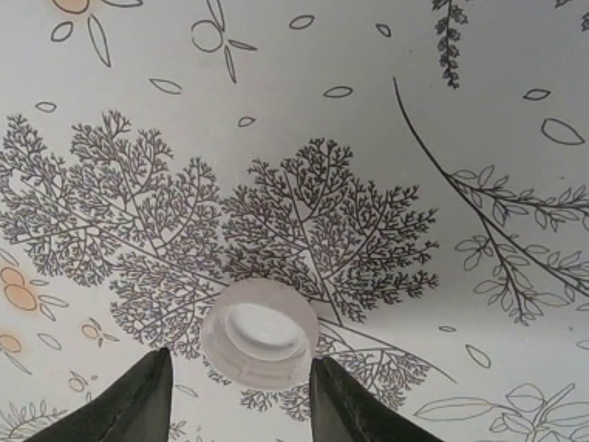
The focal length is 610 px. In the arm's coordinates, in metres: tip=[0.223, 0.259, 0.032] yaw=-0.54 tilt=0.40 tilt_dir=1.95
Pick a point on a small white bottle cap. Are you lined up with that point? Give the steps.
Small white bottle cap: at (258, 328)
Where the gripper would land: (259, 325)
Gap right in the picture ≈ 0.001 m
Gap up in the picture ≈ -0.001 m
Picture right, in the arm's axes = (cos(yaw), sin(yaw)) = (cos(-0.54), sin(-0.54)) = (0.858, -0.514)
Picture up, in the arm's axes = (-sin(yaw), cos(yaw)) = (0.514, 0.858)
Move = gap right · picture right + gap up · picture up = 0.001 · (0.858, -0.514) + (-0.001) · (0.514, 0.858) = (0.000, -0.001) m
Target = tip + move = (0.223, 0.259) + (0.000, -0.001) = (0.223, 0.258) m
Distance to move = √(0.000² + (-0.001)²) = 0.001 m
Lined up (within 0.02 m)? 0.001 < 0.02, so yes
